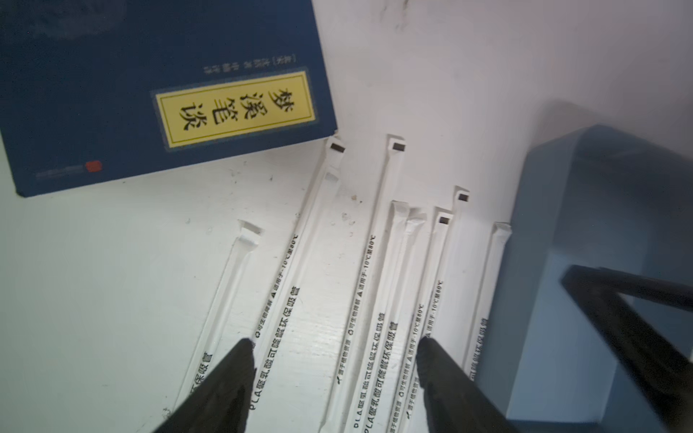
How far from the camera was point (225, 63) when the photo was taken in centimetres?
15.1

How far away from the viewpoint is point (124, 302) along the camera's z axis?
0.519 ft

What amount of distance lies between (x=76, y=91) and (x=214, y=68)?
7.5 centimetres

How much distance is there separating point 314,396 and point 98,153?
0.210 meters

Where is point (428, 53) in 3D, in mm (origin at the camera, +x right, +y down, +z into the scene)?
(66, -115, 187)

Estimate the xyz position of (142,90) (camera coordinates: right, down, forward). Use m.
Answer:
(-0.118, -0.068, 0.143)

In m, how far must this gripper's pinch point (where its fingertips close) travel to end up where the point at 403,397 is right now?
0.154

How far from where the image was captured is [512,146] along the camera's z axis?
20.8cm

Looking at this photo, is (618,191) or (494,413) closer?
(494,413)

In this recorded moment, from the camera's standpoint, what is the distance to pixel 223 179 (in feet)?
0.540

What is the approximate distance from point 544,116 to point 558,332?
19.0cm

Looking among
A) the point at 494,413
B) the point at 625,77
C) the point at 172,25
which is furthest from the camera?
the point at 625,77

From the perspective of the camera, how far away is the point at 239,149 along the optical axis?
6.11 inches

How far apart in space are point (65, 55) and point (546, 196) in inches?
12.86

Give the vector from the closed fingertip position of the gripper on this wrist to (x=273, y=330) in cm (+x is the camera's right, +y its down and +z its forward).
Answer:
(-5.1, 3.0, 8.3)

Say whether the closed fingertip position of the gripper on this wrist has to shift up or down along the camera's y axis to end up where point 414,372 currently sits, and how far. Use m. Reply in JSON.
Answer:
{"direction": "down", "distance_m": 0.076}

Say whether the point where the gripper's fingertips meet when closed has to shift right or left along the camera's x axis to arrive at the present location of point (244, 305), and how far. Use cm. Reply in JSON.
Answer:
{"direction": "left", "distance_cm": 7.0}

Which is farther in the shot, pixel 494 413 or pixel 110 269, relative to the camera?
pixel 110 269

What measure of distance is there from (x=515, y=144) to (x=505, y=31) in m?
0.087

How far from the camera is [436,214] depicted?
0.652 ft

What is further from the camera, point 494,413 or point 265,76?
point 265,76

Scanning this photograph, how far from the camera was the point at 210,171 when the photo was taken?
0.163 metres

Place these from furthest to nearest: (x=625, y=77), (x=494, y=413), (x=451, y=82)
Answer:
(x=625, y=77) → (x=451, y=82) → (x=494, y=413)

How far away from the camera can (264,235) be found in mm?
173

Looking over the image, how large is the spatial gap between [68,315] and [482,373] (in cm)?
31.0

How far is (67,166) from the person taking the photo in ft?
0.449

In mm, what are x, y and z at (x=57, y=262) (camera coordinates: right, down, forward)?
(-176, 28, 149)
